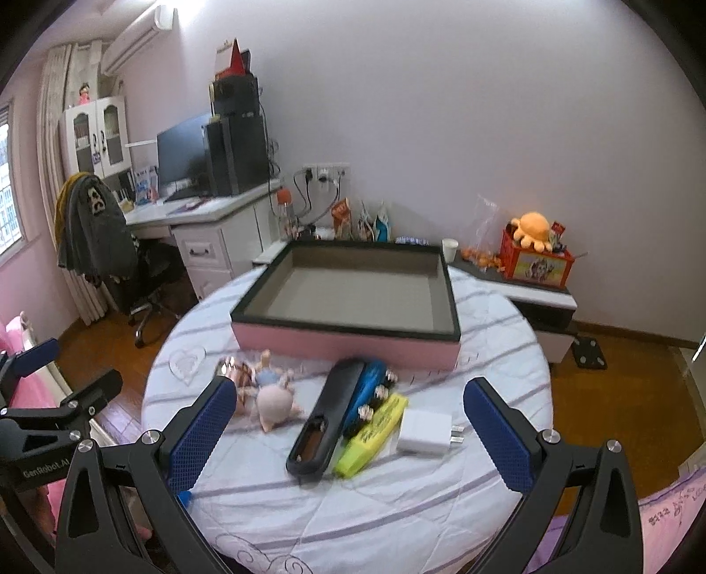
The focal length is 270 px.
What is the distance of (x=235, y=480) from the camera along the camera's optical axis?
202 mm

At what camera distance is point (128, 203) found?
1395 millimetres

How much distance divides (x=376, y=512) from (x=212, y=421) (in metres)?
0.18

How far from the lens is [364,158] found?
3.761ft

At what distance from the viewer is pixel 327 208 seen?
1.33 m

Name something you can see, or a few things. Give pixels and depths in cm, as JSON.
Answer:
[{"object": "white square charger plug", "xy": [427, 433], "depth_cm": 22.2}, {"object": "shallow rectangular tray box", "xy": [349, 342], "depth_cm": 30.7}, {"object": "long black glossy case", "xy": [324, 420], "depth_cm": 24.0}, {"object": "yellow-green marker-like box", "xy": [375, 435], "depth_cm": 23.3}, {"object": "round counter", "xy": [508, 353], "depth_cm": 31.4}]

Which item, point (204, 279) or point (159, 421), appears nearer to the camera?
point (159, 421)

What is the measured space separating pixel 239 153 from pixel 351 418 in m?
1.17

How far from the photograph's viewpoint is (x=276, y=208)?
4.208 ft

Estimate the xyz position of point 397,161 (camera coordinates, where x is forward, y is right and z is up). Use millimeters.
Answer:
(1110, 224, 643)

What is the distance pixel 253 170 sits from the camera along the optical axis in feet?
3.66

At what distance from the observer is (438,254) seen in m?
0.46

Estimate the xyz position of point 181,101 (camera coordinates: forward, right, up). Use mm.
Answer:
(1118, -1055, 1273)

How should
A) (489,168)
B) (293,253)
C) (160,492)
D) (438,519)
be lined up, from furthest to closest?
(489,168) → (293,253) → (438,519) → (160,492)

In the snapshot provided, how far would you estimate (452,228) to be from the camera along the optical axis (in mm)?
1201

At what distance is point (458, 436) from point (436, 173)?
1.15 m

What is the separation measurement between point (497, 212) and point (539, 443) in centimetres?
120.0

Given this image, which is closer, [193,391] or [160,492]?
[160,492]
